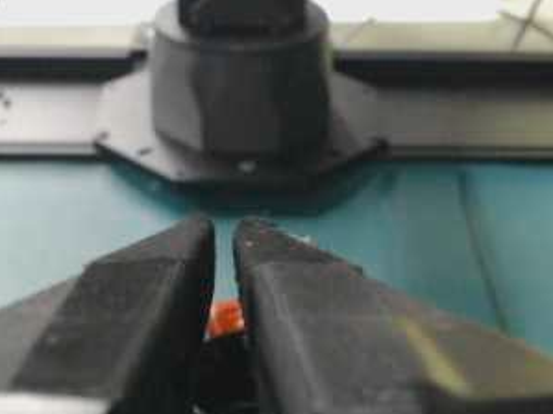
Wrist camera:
Query: What's the range from the camera to pixel (516, 0)? No need to be exact.
Result: Approx. 117 centimeters.
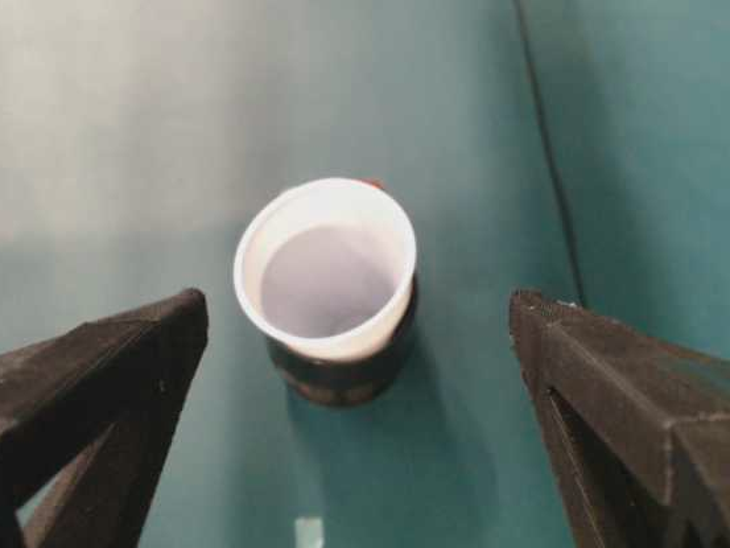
Query: What's the range from the camera to the holder at (342, 373)? No need to be exact.
Result: Approx. 37 centimeters.
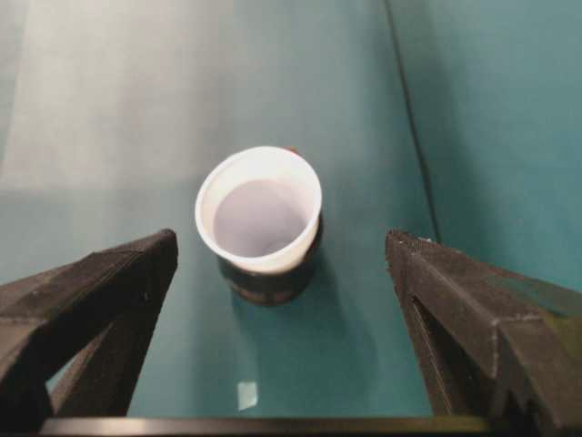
Query: What's the range from the camera to the holder at (269, 280)? No need to be exact.
Result: Approx. 37 centimeters.
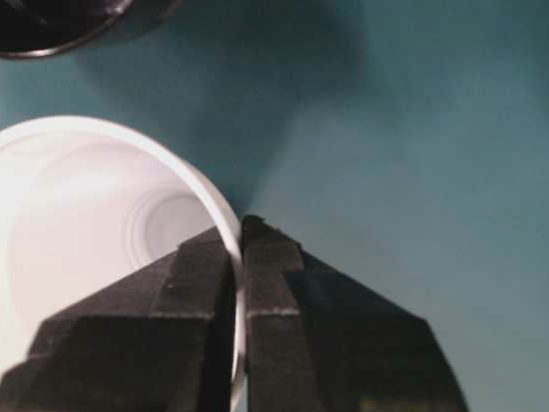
Query: What's the range from the camera to the holder at (43, 9)? No need to be exact.
Result: Approx. 19 centimeters.
